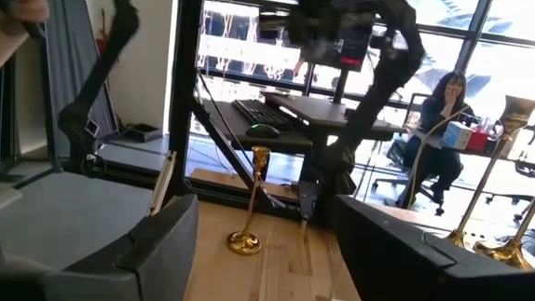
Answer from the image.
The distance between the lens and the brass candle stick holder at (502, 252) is thirty-six centimetres.
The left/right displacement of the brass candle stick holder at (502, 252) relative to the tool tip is thirty-one centimetres right.
